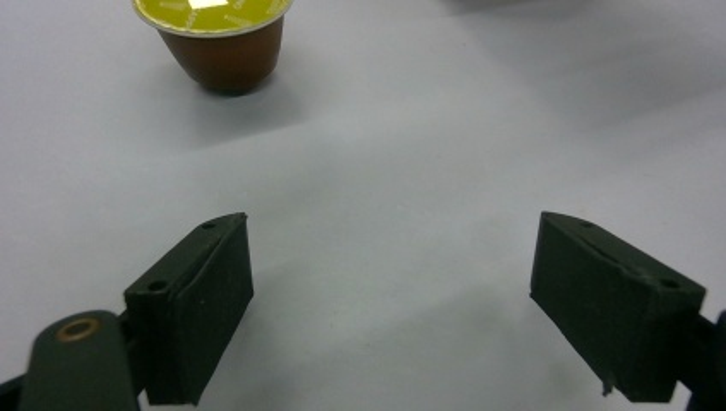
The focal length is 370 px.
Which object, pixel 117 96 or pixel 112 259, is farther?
pixel 117 96

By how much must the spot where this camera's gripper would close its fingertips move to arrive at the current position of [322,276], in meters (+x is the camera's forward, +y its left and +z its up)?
(0.000, 0.022, -0.015)

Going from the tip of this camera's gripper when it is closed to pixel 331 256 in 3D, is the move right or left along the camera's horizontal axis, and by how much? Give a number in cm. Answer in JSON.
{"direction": "left", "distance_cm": 2.0}

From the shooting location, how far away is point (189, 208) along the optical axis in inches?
4.76

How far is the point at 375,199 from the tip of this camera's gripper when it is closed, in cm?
2.0

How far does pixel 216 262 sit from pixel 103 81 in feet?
0.405

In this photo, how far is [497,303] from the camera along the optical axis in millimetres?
113

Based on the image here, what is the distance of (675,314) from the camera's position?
61 millimetres

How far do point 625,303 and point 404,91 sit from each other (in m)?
0.121

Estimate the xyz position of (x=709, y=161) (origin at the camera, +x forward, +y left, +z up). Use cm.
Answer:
(15.7, -14.9, 1.8)

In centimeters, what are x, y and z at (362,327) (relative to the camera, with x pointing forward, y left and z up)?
(10.5, 0.0, -3.5)

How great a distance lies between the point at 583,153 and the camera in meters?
0.153

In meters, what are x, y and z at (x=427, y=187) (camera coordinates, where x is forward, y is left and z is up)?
(0.135, -0.024, 0.006)

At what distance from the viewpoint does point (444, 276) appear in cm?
11.6

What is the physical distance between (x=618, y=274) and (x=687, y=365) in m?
0.017

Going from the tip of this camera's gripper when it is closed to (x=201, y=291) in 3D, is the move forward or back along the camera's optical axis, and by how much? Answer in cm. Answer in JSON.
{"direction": "back", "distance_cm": 4.5}

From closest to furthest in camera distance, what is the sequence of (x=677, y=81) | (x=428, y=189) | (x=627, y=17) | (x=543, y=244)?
(x=543, y=244)
(x=428, y=189)
(x=677, y=81)
(x=627, y=17)

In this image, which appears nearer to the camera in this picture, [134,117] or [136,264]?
[136,264]

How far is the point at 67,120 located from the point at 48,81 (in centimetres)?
2.6

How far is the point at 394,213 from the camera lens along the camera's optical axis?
12.7cm

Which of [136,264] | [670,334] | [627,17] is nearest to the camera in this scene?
[670,334]

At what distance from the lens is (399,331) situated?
0.347 ft

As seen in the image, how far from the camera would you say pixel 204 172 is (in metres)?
0.129

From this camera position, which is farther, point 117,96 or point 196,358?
point 117,96

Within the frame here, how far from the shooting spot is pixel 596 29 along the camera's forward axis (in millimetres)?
207

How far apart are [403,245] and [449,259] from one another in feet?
0.051

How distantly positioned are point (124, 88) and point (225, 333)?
12.2 cm
